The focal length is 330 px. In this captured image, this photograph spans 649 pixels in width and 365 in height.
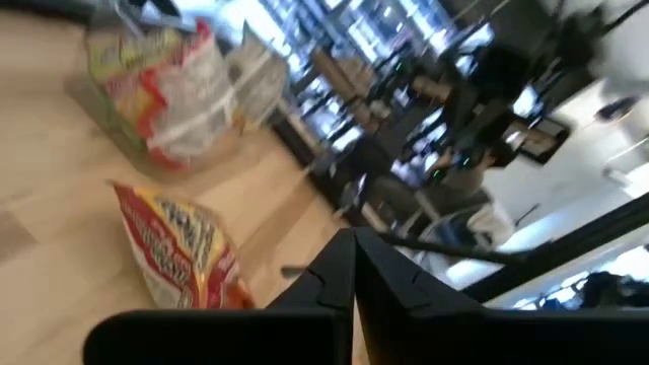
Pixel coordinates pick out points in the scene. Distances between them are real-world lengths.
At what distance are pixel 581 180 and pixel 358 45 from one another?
10.374ft

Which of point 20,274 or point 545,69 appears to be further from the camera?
point 545,69

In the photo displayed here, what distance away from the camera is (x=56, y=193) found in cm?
25.1

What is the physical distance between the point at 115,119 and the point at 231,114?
115 mm

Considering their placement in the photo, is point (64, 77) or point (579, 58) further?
point (579, 58)

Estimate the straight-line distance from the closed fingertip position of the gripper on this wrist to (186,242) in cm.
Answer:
18.3

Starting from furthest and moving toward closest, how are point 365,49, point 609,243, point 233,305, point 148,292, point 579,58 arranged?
1. point 365,49
2. point 609,243
3. point 579,58
4. point 233,305
5. point 148,292

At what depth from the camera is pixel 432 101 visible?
0.407 meters

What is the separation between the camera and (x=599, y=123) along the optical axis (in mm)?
3647

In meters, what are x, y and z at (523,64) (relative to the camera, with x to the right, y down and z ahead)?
(0.205, -0.126, 0.338)

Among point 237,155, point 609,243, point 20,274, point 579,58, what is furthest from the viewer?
point 609,243

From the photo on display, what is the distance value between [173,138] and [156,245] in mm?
118

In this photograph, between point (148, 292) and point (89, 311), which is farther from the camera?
point (148, 292)

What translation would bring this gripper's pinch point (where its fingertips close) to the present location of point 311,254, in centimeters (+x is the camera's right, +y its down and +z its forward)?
(-3.2, 8.6, 38.9)

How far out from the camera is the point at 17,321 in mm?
191

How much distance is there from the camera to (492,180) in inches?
159.60

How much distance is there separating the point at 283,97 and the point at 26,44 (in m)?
0.288

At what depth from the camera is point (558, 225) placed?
366.9 centimetres

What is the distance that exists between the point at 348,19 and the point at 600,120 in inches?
125.60

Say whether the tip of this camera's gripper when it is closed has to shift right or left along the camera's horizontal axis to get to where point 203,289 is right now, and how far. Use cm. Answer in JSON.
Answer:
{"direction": "left", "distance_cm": 10.5}

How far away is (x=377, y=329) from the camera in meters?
0.076

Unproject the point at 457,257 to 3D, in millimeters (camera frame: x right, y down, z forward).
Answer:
(261, 141, 650)

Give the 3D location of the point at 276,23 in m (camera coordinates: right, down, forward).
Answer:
(-0.685, -2.213, 4.462)

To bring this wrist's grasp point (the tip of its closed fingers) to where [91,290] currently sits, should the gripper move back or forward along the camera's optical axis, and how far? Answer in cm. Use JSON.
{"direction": "forward", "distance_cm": 12.1}

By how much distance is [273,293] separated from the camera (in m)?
0.379

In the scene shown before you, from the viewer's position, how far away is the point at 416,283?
0.068 m

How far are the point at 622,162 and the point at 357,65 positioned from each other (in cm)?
337.3
